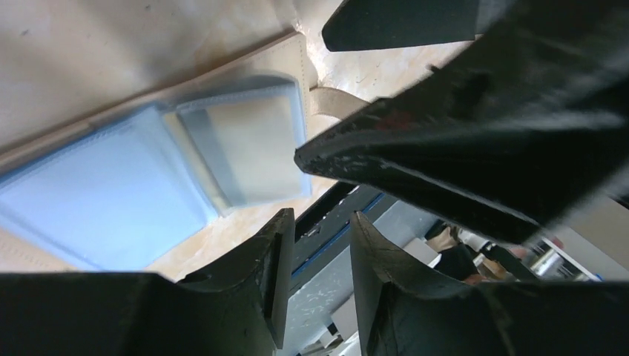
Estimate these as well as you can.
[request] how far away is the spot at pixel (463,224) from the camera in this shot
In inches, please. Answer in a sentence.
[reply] The range from the camera to the spot at pixel (463,224) is 4.0 inches.
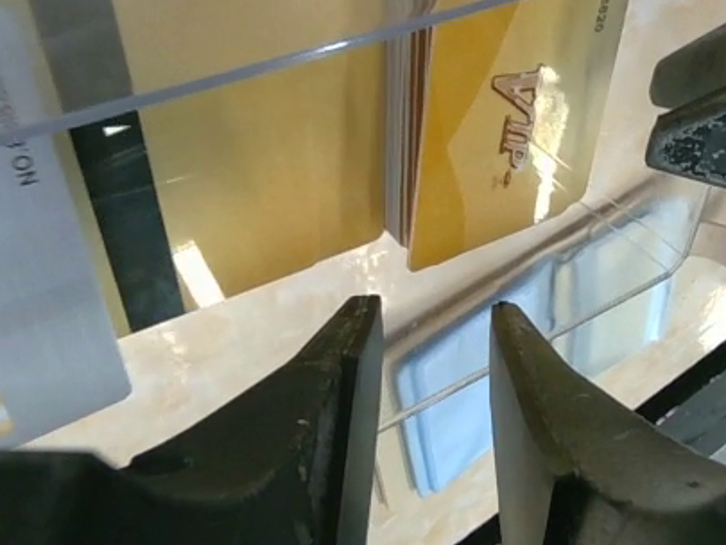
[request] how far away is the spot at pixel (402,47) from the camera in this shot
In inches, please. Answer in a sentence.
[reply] The range from the camera to the spot at pixel (402,47) is 6.3 inches.
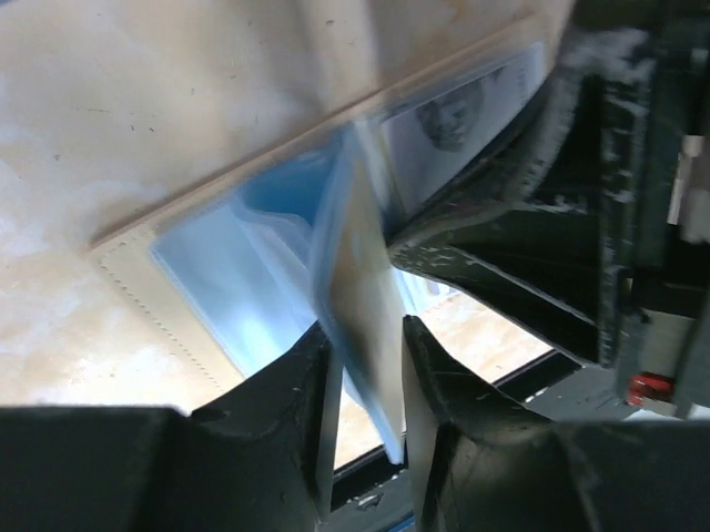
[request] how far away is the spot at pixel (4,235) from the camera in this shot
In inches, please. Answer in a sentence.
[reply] The range from the camera to the spot at pixel (4,235) is 4.8 inches.
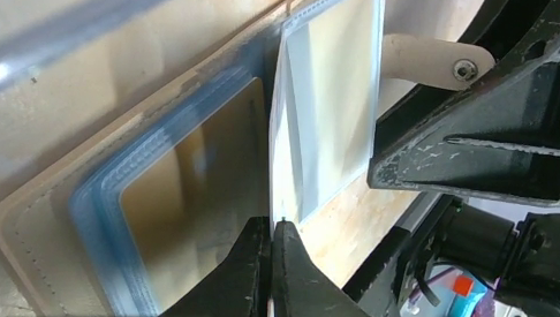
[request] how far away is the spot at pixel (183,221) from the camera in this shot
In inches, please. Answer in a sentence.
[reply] The range from the camera to the spot at pixel (183,221) is 5.4 inches.
